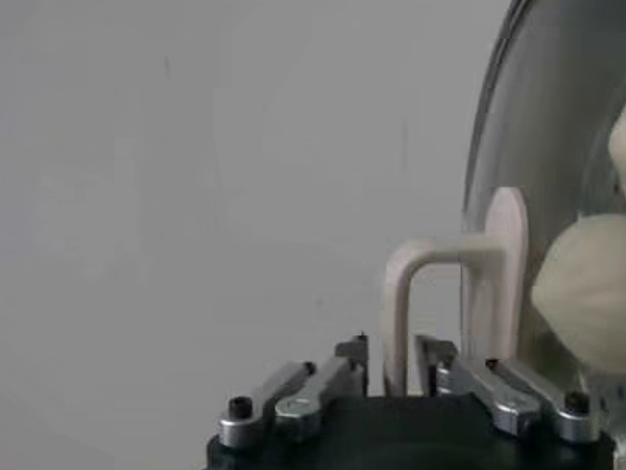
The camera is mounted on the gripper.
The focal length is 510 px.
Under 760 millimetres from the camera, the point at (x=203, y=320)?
Yes

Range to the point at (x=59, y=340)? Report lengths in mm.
529 millimetres or so.

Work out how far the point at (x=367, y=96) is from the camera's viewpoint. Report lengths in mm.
465 millimetres, roughly.

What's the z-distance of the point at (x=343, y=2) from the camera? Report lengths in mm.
450 millimetres.

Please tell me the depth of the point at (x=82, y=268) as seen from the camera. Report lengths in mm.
515 millimetres or so.

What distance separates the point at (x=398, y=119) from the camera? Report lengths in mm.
The point at (x=398, y=119) sits about 467 millimetres away.

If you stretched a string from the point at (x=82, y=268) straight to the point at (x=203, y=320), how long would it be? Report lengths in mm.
Around 126 millimetres, point to point.

